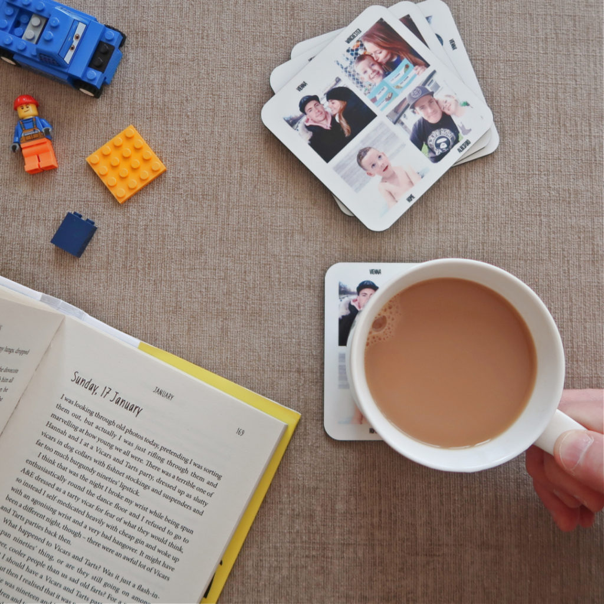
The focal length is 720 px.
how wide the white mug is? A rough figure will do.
9 cm.
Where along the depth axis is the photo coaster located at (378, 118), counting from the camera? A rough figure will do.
37 cm.
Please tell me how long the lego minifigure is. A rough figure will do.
4 cm.
